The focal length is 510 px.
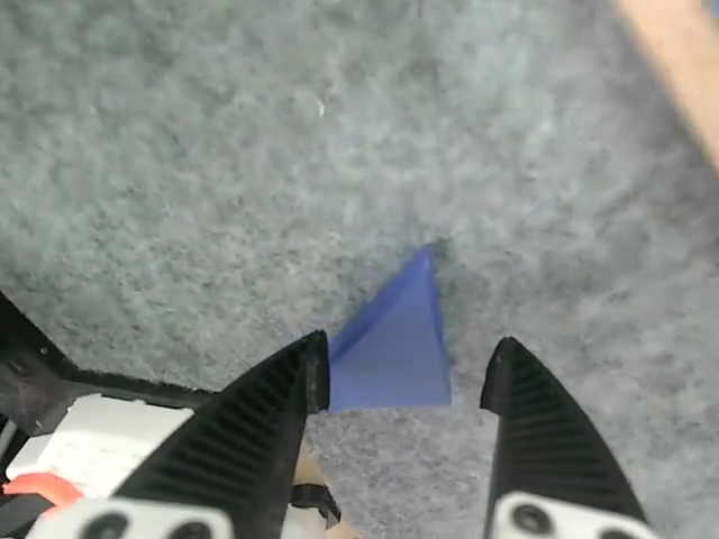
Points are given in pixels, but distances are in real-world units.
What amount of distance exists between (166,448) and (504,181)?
80 mm

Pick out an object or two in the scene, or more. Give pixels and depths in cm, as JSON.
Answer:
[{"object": "grey mat", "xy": [226, 136], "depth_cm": 10.5}, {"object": "blue triangle", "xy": [394, 355], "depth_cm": 12.2}]

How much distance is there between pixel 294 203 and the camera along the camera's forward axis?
0.112 meters

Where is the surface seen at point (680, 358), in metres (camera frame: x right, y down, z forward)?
(0.077, 0.022, 0.126)

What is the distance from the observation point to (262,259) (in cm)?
12.2

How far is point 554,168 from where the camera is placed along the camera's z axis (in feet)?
0.331

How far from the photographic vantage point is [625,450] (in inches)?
5.89

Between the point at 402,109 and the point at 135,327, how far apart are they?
0.096 meters

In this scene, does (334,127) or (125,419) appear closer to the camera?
(334,127)

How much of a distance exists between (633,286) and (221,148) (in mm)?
96

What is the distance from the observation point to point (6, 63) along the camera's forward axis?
0.326 ft

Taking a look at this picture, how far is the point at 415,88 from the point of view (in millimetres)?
95

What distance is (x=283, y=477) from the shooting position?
0.094 meters

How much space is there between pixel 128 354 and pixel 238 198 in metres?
0.068

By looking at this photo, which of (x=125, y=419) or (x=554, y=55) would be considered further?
(x=125, y=419)

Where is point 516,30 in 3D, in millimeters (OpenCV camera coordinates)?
(25, -41, 88)

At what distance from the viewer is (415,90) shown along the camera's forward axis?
0.095 meters
